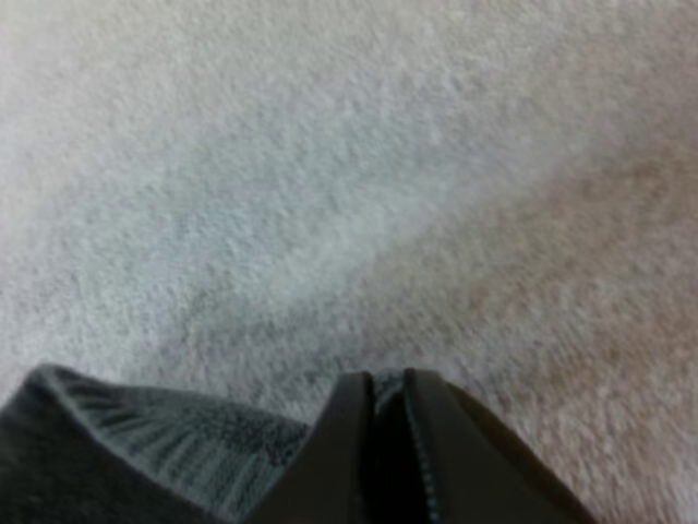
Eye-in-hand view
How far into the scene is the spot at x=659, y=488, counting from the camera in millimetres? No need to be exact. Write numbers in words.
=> One hundred ninety-eight millimetres.
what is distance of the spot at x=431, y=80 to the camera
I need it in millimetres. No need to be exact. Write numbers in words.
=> Two hundred fifty-four millimetres.
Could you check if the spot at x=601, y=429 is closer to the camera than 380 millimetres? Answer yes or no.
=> Yes.
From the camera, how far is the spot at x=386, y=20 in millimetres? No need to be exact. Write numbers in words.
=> Two hundred sixty-seven millimetres.
